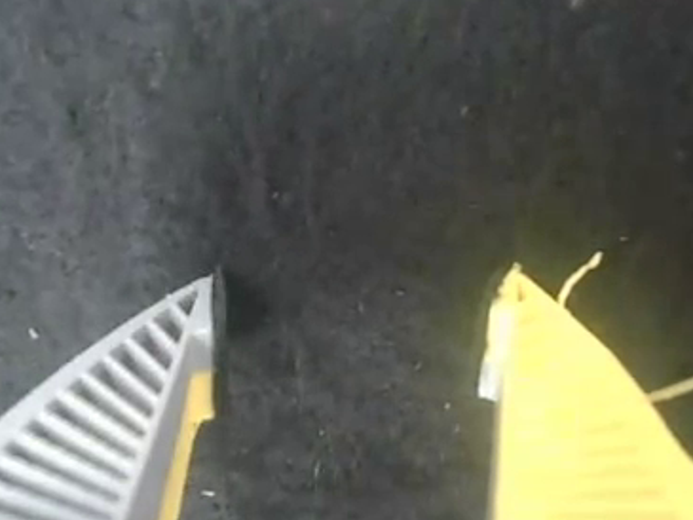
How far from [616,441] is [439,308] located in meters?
0.034

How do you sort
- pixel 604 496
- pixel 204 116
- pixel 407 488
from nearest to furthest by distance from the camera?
1. pixel 604 496
2. pixel 204 116
3. pixel 407 488

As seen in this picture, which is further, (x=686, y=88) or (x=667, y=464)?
(x=686, y=88)

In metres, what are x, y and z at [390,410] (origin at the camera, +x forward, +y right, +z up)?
(0.127, 0.006, -0.022)

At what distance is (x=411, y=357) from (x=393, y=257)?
0.052 feet

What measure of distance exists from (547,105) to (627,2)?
15mm

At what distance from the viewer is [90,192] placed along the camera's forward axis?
0.110 meters

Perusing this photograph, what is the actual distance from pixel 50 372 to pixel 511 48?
76 millimetres

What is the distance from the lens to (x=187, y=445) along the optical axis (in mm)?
103

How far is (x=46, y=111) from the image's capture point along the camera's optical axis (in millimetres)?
104

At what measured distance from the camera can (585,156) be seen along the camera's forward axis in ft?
0.370

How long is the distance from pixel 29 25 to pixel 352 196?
0.045 m

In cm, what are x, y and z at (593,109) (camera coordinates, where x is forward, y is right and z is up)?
(11.0, 3.1, 1.9)

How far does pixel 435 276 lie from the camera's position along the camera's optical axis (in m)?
0.118

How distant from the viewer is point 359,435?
0.422ft

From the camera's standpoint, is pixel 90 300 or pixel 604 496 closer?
pixel 604 496

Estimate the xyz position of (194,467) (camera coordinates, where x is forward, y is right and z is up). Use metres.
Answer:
(0.129, -0.022, -0.030)

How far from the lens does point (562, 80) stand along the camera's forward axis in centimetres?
10.8

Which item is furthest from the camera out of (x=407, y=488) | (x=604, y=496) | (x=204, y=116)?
(x=407, y=488)

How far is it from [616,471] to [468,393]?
0.130ft

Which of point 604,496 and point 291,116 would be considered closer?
point 604,496

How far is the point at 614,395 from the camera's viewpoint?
0.098 meters

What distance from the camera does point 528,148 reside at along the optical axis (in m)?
0.111
